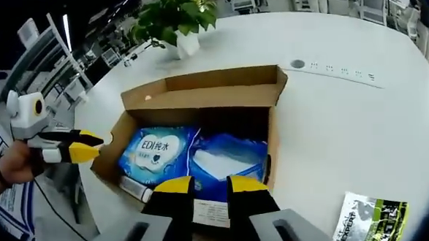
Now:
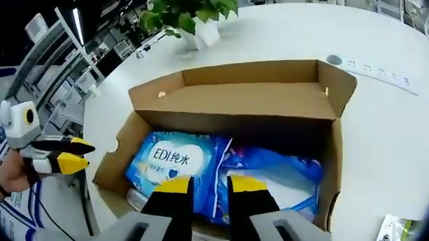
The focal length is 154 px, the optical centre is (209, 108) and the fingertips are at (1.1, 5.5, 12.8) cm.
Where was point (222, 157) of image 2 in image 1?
[192, 141]
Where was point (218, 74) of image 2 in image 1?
[194, 80]
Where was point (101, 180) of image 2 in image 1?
[98, 168]
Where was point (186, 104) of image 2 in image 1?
[167, 103]
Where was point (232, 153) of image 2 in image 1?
[201, 139]
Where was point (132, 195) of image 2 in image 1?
[123, 180]
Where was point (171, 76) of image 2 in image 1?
[156, 82]
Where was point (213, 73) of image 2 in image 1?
[190, 79]
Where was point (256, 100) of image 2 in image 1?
[219, 99]
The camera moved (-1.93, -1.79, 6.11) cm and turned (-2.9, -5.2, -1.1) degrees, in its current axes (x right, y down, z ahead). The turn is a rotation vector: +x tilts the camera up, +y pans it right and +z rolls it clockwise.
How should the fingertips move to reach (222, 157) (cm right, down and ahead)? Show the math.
Match in image 1: (192, 141)
Lens distortion: too large to triangulate
Depth by eye: about 16.5 cm
Right of the camera: about 1.5 cm
Down from the camera: about 5.4 cm
From the fingertips = (right, down, depth) - fingertips = (1.5, 5.4, 16.5) - (1.1, 5.5, 12.8) = (0.4, -0.1, 3.7) cm
Between the fingers? no
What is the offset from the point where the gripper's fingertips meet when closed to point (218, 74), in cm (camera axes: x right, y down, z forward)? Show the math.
Match in image 1: (194, 80)
Lens distortion: small
With the camera's turn undone = (194, 80) rotated by (2.9, 5.2, 1.1) degrees = (209, 72)
Parallax in x = 209 - 218 = -9 px, too small to triangulate
Depth by eye: about 30.8 cm
Right of the camera: about 1.7 cm
Down from the camera: about -7.1 cm
From the fingertips = (right, down, depth) - fingertips = (1.7, -7.1, 30.8) - (1.1, 5.5, 12.8) = (0.6, -12.6, 18.0) cm
Between the fingers? no
